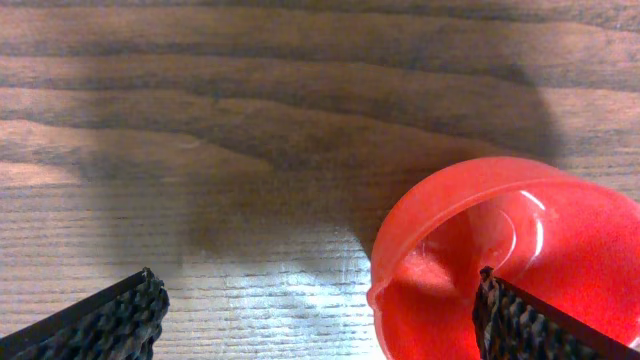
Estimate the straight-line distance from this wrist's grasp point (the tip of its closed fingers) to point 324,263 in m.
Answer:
0.012

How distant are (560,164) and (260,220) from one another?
9.3 cm

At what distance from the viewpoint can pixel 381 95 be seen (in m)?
0.092

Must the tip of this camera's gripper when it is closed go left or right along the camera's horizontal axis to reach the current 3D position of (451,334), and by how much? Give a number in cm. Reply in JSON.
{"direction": "right", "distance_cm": 4.1}

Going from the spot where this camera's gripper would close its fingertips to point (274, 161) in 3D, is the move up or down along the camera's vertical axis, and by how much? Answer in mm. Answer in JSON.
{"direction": "up", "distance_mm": 39}

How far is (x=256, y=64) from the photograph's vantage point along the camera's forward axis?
9.1 centimetres

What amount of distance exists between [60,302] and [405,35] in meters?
0.139

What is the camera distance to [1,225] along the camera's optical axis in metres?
0.102

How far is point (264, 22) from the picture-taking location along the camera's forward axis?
88mm

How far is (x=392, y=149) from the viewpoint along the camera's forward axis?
0.315 feet

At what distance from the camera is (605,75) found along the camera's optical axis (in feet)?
0.298

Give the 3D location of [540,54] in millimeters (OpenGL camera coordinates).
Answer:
(61, 35, -89)

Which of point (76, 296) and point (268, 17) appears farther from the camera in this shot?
point (76, 296)

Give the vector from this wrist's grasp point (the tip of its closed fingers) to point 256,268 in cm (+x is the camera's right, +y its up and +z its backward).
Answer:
(-2.0, 0.5, -1.0)

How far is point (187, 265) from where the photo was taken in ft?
0.345

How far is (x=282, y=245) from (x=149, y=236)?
0.139 feet

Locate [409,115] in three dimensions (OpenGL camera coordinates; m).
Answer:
(0.025, 0.019, -0.094)

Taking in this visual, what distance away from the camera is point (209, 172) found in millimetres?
98

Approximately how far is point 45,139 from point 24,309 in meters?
0.061

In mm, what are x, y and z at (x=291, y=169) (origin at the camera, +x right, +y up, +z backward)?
(-9, 3, -98)

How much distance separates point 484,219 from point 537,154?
2.5cm

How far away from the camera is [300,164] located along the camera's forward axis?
9.7 centimetres

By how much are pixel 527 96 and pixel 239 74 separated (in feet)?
0.269
